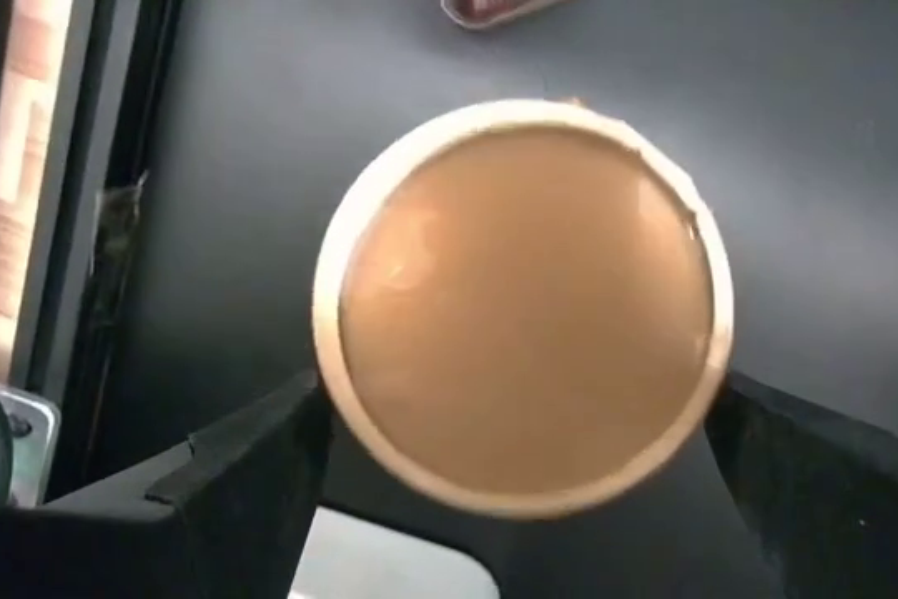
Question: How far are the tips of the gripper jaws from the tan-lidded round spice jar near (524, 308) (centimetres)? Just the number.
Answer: 2.8

